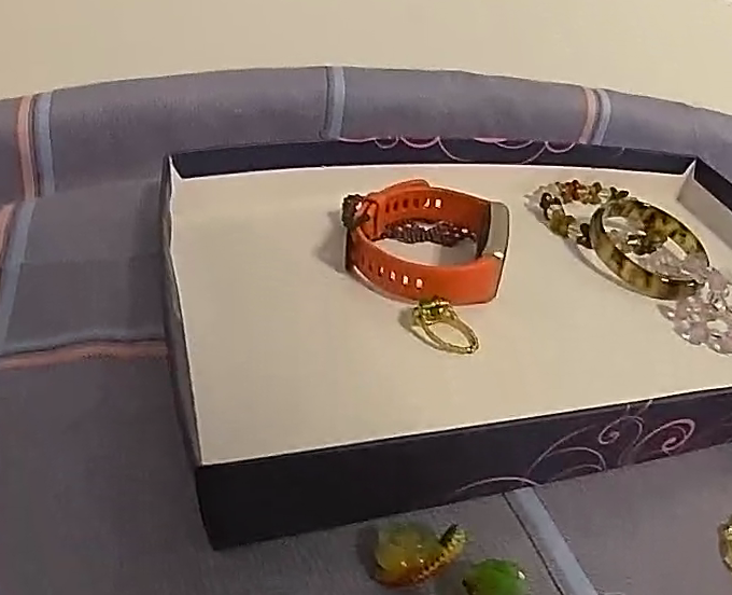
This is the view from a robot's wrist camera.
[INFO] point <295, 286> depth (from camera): 25 cm
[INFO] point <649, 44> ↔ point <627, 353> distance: 28 cm
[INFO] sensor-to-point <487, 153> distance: 33 cm
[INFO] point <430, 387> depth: 21 cm
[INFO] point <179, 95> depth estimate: 34 cm
